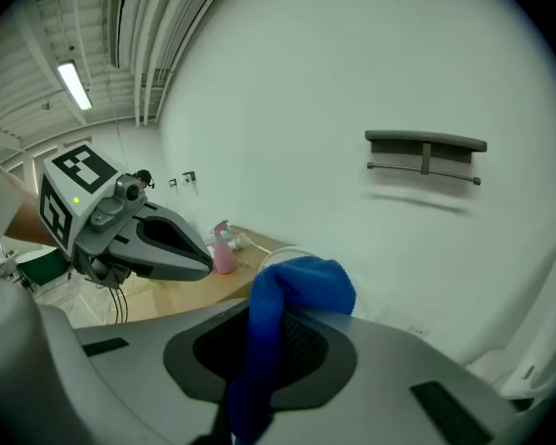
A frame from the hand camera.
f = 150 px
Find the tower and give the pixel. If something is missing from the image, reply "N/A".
N/A
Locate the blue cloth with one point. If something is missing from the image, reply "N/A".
[278, 302]
